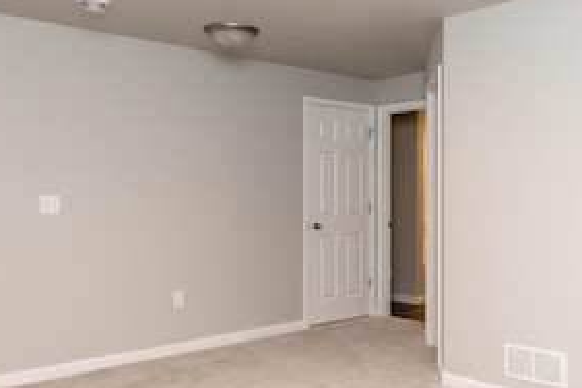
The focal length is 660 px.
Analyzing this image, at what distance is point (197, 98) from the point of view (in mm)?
5235

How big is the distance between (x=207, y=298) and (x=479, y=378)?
2315 mm

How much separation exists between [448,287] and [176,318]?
2.16 m

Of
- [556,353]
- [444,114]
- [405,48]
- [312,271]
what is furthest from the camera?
[312,271]

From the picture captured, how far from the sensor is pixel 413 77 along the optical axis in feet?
19.7

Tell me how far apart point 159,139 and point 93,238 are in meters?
0.87

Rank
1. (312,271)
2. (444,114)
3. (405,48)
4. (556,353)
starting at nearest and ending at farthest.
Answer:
(556,353) → (444,114) → (405,48) → (312,271)

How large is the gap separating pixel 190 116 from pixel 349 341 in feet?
7.14

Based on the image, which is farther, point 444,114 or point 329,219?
point 329,219

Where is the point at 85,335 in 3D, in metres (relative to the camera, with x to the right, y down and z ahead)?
(-1.39, 0.98, 4.68)

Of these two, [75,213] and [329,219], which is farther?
[329,219]

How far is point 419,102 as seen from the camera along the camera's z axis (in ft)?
19.5

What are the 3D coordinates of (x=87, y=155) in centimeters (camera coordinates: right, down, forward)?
(-137, -25, 473)

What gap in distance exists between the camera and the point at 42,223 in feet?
14.9

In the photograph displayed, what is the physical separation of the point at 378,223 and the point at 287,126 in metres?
1.37

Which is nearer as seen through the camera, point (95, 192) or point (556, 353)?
point (556, 353)

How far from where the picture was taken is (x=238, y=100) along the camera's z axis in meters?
5.47

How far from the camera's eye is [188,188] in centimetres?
519

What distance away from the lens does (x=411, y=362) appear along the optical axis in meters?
4.63

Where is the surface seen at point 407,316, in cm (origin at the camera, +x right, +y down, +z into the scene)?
(118, 124, 649)

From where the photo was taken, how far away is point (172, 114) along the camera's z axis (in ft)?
16.7

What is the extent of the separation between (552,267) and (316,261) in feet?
9.16

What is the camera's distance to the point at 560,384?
338cm
